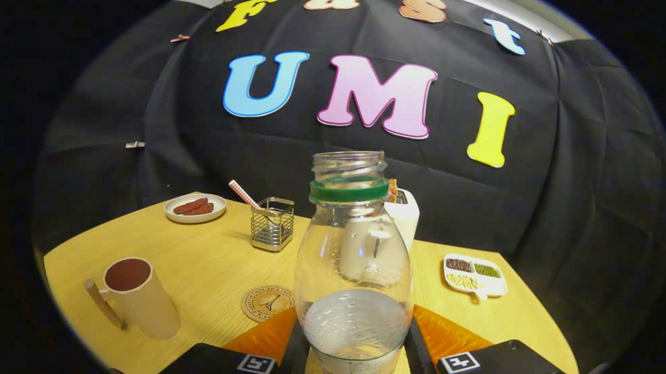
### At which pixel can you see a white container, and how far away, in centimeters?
(405, 218), 31.7cm

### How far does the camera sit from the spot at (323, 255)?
around 8.9cm

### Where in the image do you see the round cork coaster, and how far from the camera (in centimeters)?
(265, 301), 25.1cm

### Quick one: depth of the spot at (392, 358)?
around 8.4cm

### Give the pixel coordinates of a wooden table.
(202, 267)

